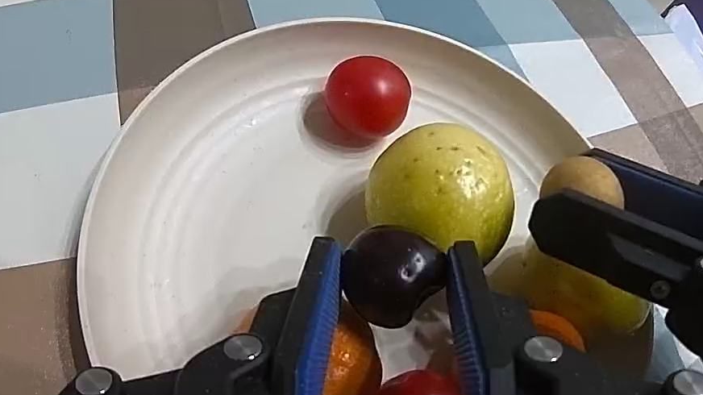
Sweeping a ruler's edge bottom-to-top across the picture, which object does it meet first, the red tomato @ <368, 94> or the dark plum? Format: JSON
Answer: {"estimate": "the dark plum"}
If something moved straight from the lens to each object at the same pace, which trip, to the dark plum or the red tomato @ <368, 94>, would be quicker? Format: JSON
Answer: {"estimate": "the dark plum"}
